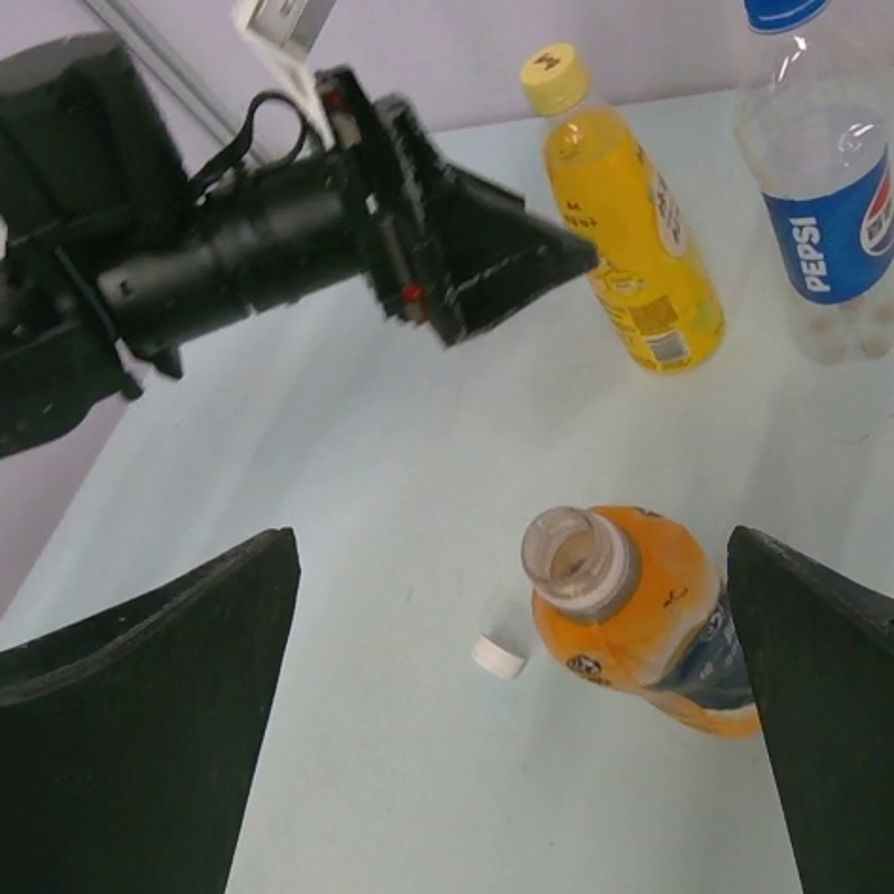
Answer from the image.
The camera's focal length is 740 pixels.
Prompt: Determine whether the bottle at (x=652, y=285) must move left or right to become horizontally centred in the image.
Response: left

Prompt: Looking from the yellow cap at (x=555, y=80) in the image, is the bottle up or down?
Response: down

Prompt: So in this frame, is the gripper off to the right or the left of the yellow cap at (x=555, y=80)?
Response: left

